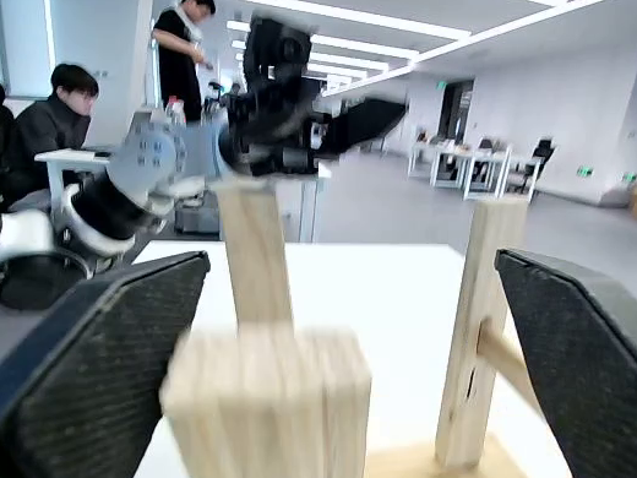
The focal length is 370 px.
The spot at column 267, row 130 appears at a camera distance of 25.5 centimeters.
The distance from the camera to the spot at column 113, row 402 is 6.5 centimeters.
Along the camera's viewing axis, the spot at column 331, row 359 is 8.1 centimeters out.
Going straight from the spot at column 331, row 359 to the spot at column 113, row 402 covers 4.0 centimeters.
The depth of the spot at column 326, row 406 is 7.8 centimeters.
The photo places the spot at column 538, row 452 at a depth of 34.1 centimeters.
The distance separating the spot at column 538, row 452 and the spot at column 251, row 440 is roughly 38.2 centimeters.
